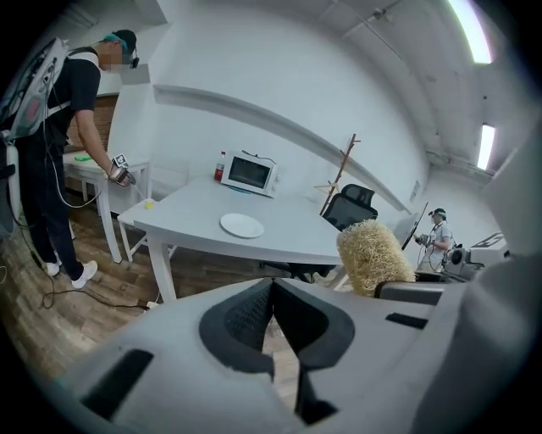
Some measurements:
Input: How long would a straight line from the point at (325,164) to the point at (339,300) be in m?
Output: approximately 1.673 meters
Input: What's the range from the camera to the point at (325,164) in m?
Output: approximately 1.447 meters
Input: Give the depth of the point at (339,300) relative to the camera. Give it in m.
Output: approximately 0.064 meters
